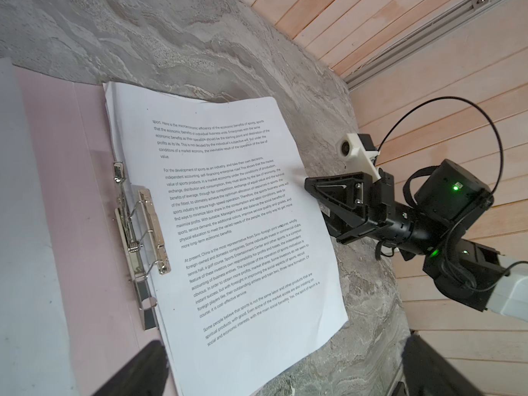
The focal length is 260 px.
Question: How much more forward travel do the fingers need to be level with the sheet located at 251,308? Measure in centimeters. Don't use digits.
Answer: Fifteen centimetres.

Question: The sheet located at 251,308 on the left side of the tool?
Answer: Yes.

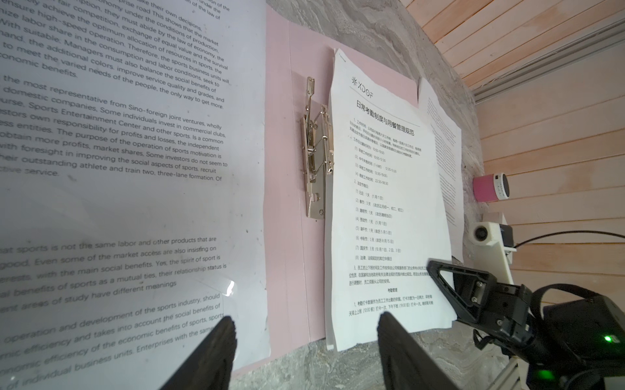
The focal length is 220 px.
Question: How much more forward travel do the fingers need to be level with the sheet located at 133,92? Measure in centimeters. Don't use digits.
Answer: Ten centimetres.

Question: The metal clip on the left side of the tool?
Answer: No.

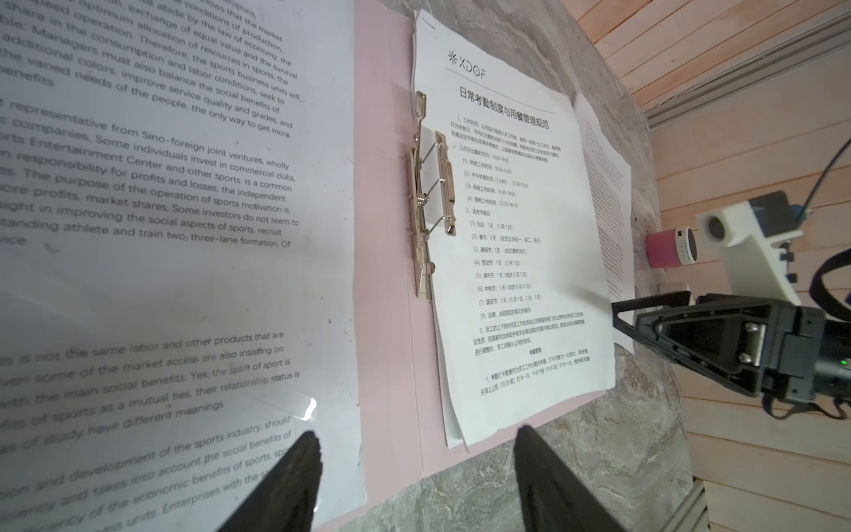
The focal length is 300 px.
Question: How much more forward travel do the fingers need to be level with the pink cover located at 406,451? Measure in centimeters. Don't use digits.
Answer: Six centimetres.

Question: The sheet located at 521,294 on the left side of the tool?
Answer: No.

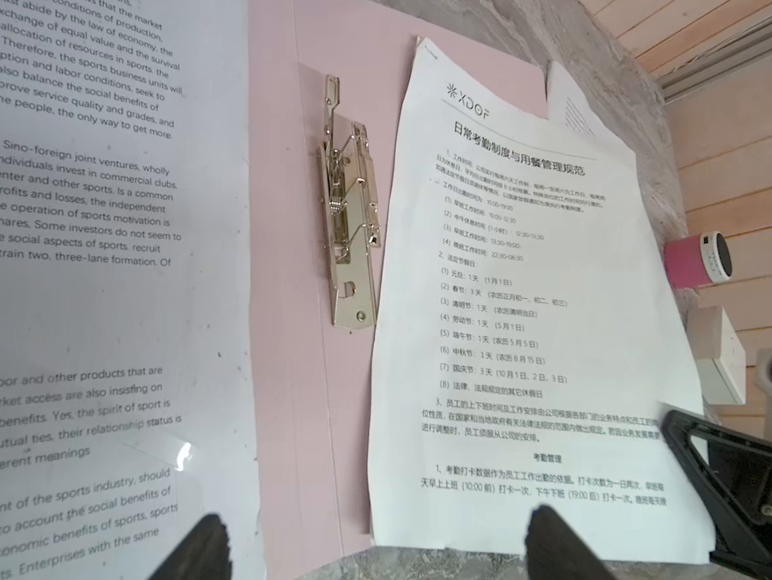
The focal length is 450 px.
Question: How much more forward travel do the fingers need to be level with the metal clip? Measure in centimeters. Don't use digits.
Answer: Eighteen centimetres.

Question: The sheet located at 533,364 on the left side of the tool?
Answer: No.

